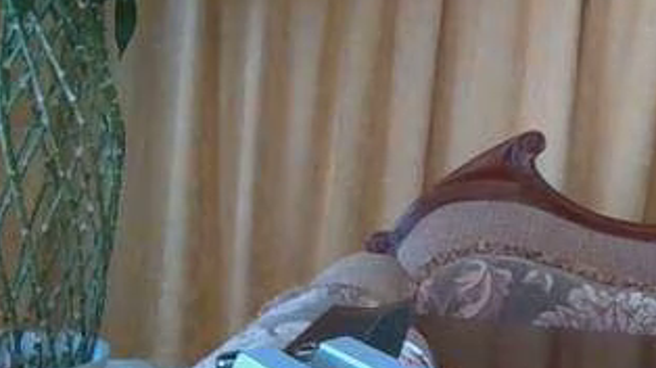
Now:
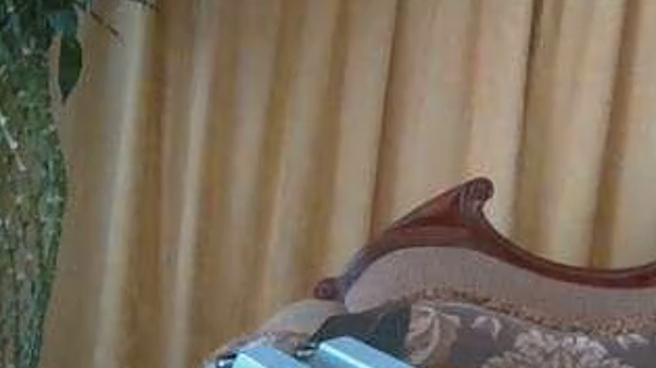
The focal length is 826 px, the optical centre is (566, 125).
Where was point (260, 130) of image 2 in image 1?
[313, 85]
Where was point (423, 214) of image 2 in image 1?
[474, 168]
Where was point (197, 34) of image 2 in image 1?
out of view
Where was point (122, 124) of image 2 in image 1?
[179, 79]
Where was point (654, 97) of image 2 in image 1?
out of view
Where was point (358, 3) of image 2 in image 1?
out of view
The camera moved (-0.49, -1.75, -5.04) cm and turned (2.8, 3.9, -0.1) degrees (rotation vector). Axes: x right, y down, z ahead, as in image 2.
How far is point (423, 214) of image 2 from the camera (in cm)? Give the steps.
In image 1: (474, 168)
Lens distortion: small
Without the rotation = (474, 168) rotated by (-2.8, -3.9, 0.1) degrees = (416, 209)
Shift in x = 416 - 423 = -7 px, too small to triangulate
Depth by eye ≈ 187.5 cm
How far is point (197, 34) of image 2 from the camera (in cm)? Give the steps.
In image 1: out of view, so can't triangulate
Depth by eye ≈ 236.4 cm
